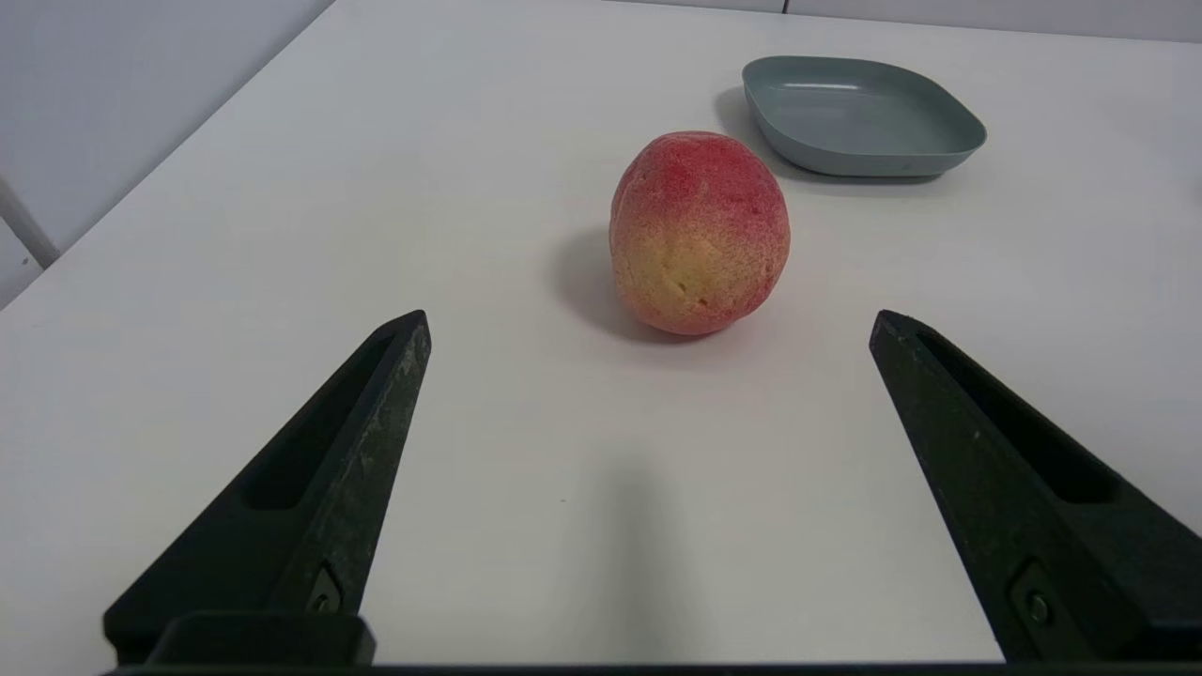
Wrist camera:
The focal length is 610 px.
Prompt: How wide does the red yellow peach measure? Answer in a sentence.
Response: For the red yellow peach, the width is 6.6 cm.

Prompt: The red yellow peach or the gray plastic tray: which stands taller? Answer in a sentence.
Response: The one that's taller is the red yellow peach.

